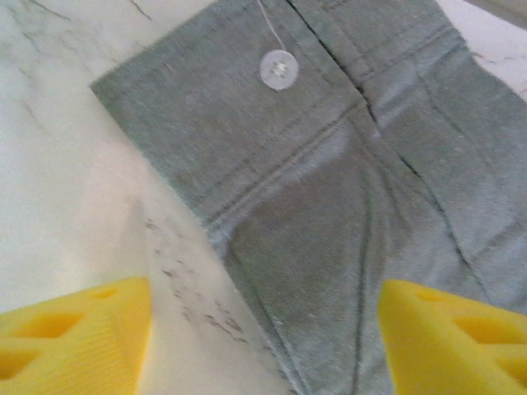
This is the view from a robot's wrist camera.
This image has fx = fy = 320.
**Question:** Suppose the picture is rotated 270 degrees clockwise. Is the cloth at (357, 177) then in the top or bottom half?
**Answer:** Top.

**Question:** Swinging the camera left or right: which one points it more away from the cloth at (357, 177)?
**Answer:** Left.

